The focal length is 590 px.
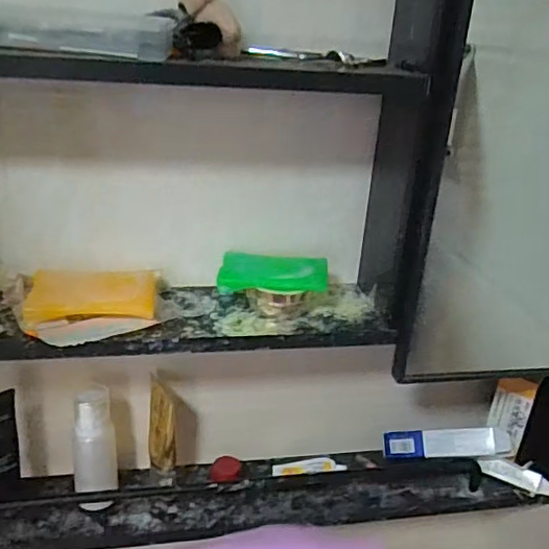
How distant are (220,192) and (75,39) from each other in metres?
0.203

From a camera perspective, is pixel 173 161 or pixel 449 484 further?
pixel 449 484

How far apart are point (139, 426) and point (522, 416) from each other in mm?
447

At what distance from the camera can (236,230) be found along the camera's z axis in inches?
23.91

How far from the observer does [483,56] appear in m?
0.848

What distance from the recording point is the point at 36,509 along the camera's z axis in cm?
62.8

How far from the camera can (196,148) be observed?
0.572 m

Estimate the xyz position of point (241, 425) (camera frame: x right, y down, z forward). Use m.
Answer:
(-0.040, 0.182, 0.710)

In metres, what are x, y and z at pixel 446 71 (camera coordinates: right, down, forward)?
(0.135, -0.159, 0.461)

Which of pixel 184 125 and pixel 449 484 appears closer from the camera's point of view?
pixel 184 125

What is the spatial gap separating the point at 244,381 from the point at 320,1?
0.418m

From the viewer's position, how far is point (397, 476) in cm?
70.2

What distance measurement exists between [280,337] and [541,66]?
0.491 m

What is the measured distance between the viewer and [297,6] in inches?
21.05

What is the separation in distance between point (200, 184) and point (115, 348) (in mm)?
183

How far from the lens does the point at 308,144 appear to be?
0.579 m

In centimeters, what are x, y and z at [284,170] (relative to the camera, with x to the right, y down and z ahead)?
(1.0, -10.4, 58.9)

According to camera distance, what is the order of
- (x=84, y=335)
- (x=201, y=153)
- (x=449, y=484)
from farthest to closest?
(x=449, y=484) → (x=201, y=153) → (x=84, y=335)

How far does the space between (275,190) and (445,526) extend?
0.646 m

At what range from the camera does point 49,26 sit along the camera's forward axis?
1.431ft

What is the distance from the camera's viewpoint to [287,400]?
0.719 metres

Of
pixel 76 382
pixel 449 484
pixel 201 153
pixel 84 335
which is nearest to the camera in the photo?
pixel 84 335
